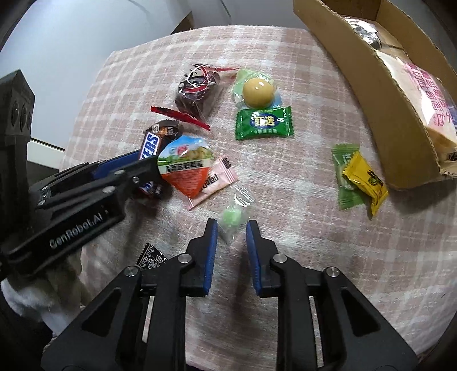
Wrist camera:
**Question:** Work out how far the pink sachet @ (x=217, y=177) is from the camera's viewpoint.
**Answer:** roughly 135 mm

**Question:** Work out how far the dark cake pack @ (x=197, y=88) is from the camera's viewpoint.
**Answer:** roughly 125 mm

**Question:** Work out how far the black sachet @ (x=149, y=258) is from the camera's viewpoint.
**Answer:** roughly 130 mm

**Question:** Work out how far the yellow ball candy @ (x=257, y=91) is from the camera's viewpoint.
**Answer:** roughly 125 mm

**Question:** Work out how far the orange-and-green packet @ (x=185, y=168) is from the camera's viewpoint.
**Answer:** roughly 130 mm

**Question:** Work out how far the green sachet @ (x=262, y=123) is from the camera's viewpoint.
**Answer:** roughly 128 mm

